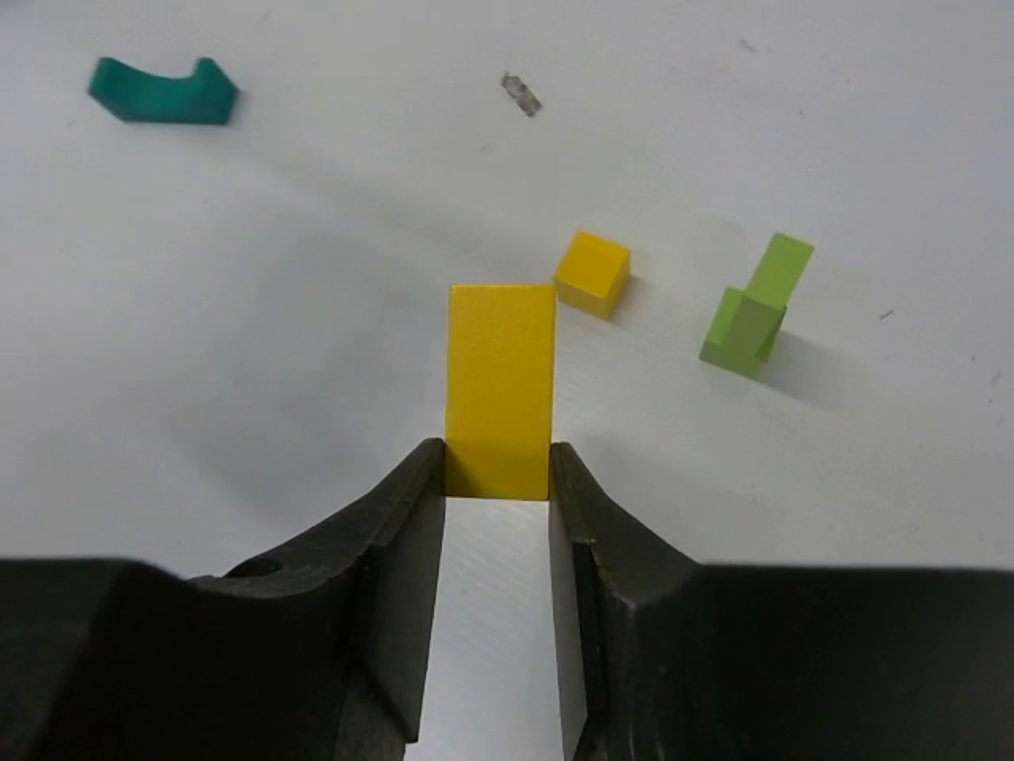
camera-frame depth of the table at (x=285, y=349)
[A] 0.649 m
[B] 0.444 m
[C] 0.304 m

C

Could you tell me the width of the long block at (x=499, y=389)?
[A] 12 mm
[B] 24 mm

B

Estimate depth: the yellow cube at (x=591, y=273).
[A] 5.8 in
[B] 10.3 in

B

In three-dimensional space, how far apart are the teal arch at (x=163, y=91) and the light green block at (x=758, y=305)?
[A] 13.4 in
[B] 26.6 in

A

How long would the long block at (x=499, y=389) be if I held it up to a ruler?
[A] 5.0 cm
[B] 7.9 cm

A

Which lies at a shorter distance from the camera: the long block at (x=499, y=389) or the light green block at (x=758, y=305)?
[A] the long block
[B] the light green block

A

